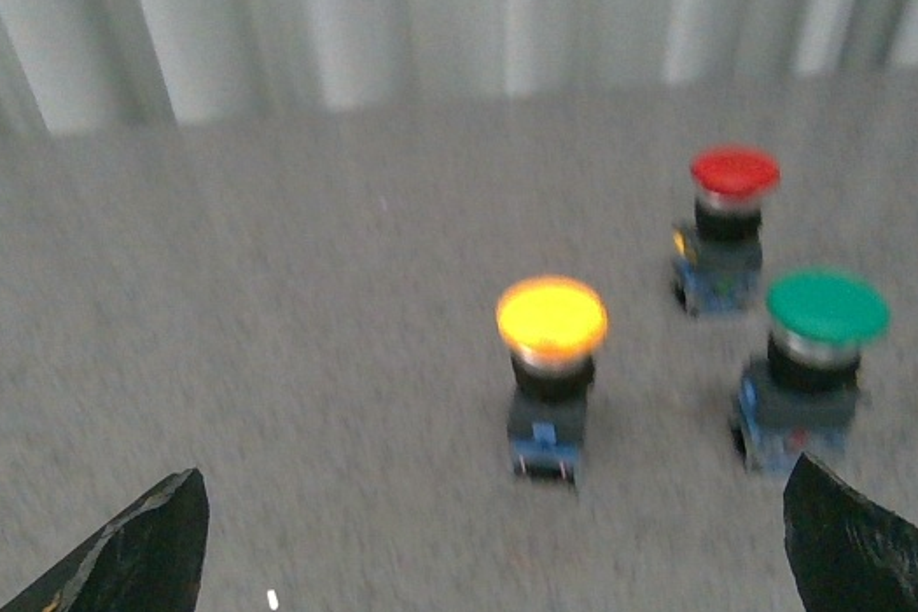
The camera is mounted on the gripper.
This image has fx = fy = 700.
If the yellow button at pixel 553,320 and the green button at pixel 829,306 traded places, would the yellow button at pixel 553,320 end up to the left or right of the green button at pixel 829,306?
A: left
B: right

B: right

To crop the yellow button at pixel 553,320 out of this picture while leaving the green button at pixel 829,306 in, which edge, left or right, should the crop come from?
A: right
B: left

B: left

Zoomed in at the top of this image and scrolling down, which of the red-capped button at pixel 737,172 or the green button at pixel 829,306 comes into view first?
A: the red-capped button
B: the green button

A: the red-capped button

